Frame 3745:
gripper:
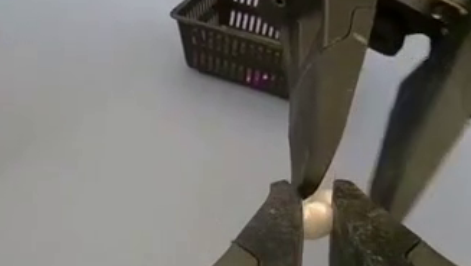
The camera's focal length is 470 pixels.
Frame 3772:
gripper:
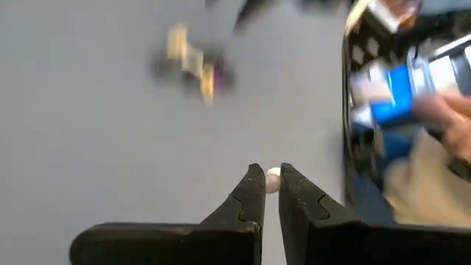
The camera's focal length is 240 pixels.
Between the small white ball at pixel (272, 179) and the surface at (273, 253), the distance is 20.1 cm.
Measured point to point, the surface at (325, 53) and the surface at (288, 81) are 14.9 cm apart.
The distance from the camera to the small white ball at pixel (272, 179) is 9.1 cm.
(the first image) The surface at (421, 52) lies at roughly 47.6 cm from the camera.
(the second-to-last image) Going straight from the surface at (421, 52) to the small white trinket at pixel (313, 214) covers 43.7 cm.
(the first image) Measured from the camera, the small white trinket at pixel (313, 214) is 8.9 cm away.
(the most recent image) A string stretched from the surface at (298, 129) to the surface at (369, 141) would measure 13.6 cm.
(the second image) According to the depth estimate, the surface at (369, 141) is 38.4 cm from the camera.
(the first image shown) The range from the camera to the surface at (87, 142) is 32.0 cm.
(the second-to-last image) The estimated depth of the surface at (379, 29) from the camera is 16.7 cm.
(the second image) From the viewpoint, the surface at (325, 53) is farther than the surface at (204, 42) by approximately 16.6 cm.
